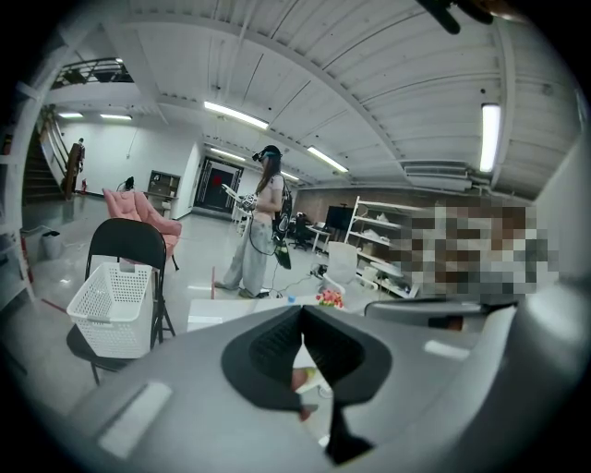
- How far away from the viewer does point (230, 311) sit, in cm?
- Its depth is about 63.3 cm.
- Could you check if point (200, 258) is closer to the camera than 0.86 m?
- no
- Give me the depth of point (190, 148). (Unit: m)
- Roughly 2.890 m from the viewpoint.
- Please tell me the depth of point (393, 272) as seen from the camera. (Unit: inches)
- Close to 65.6 in.
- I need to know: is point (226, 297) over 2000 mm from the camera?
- no
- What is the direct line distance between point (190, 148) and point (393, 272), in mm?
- Roughly 5376 mm.
